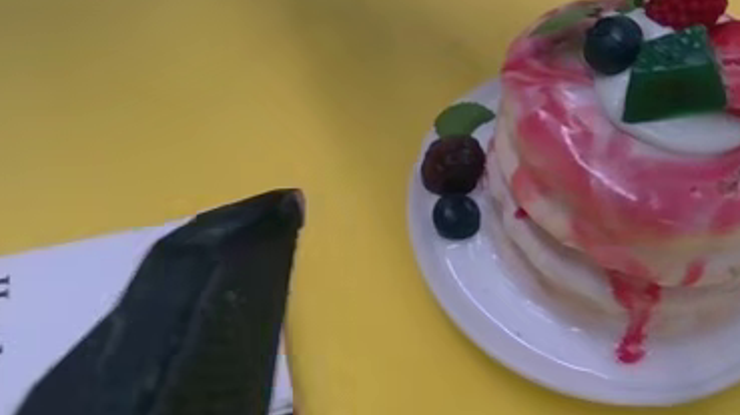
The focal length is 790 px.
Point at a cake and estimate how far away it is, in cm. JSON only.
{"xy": [656, 121], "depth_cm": 18.1}
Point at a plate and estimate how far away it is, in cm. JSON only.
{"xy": [496, 301], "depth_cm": 21.6}
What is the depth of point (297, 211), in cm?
10.5
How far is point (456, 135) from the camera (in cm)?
24.1
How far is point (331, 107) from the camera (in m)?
0.273
